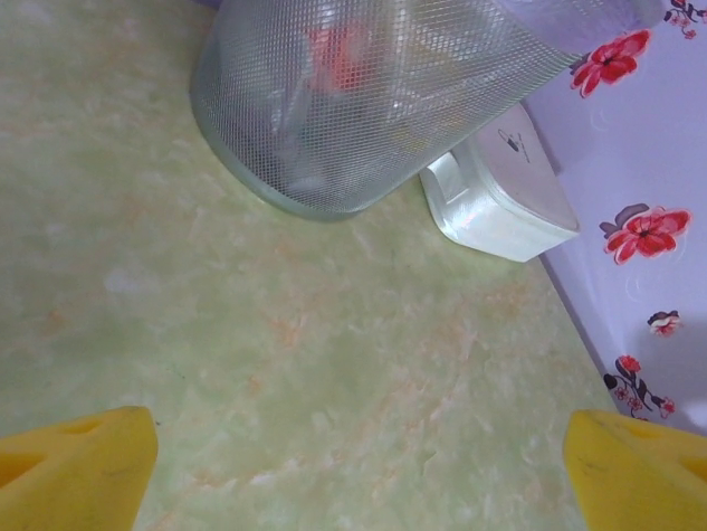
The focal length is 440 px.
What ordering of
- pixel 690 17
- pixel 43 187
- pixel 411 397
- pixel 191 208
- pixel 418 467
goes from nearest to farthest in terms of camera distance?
1. pixel 43 187
2. pixel 191 208
3. pixel 418 467
4. pixel 411 397
5. pixel 690 17

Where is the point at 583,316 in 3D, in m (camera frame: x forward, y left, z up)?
(0.733, -0.387, -0.086)

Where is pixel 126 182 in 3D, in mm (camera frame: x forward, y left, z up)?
(303, 157, 57)

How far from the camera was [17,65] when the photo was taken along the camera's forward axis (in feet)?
0.955

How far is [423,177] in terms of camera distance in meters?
0.559

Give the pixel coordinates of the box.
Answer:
(494, 199)

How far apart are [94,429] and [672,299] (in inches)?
30.36

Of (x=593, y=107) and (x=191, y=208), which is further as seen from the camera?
(x=593, y=107)

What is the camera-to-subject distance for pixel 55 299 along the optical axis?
9.52 inches

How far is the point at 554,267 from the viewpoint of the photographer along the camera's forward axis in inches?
29.89

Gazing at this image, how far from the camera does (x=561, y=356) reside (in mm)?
601

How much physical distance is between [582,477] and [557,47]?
0.259 m

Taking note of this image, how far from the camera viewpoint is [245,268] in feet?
1.094

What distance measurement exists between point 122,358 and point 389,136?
9.28 inches

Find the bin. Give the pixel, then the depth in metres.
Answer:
(365, 98), 0.304 metres

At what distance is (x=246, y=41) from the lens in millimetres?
313

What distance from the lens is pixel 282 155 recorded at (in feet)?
1.156

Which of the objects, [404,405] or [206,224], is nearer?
[206,224]

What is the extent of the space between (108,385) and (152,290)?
64 mm
